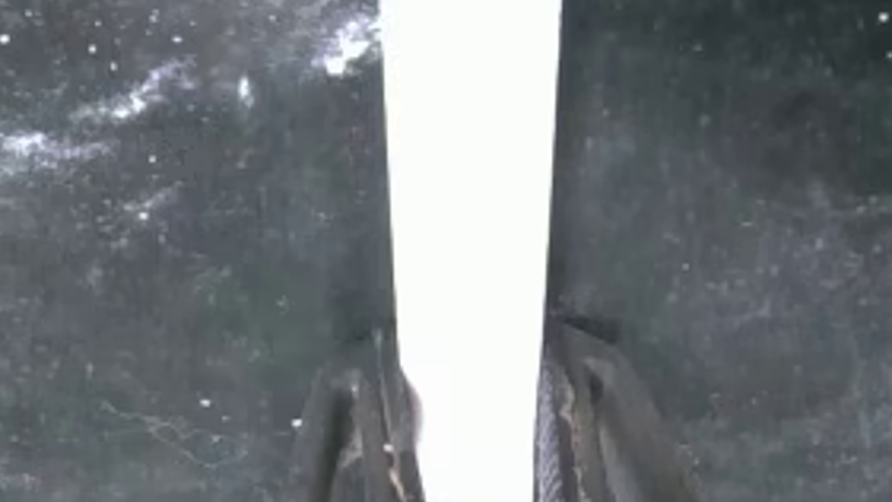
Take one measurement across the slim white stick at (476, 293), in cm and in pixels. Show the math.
Physical size ≈ 1.6 cm
Opposite edges: (395, 293), (544, 293)
Size in the image = 544 - 395 = 149 px
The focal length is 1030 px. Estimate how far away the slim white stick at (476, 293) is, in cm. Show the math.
Depth = focal length · physical size / size in the image = 1030 · 1.6 / 149 = 11.1 cm
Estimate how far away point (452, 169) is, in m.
0.106
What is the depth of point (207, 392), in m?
0.127
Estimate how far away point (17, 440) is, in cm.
13.0
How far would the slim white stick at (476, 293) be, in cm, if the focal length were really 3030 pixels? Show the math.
Depth = focal length · physical size / size in the image = 3030 · 1.6 / 149 = 32.5 cm
